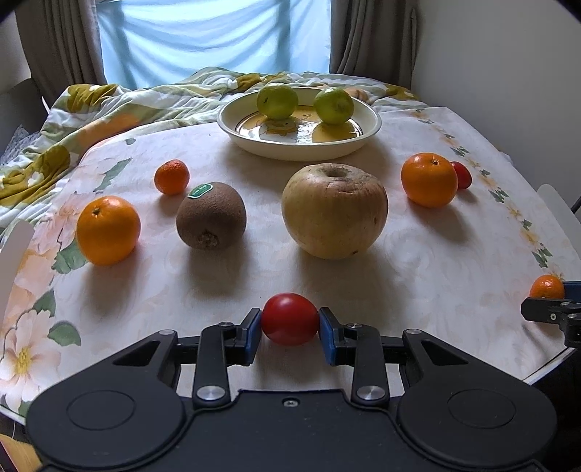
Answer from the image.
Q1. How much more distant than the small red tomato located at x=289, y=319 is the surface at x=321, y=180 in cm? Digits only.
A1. 2.6

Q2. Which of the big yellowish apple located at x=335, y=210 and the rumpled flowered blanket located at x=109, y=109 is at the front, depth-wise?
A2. big yellowish apple

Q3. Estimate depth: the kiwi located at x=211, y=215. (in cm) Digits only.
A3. 17.4

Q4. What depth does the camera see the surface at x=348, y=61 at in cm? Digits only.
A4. 114.0

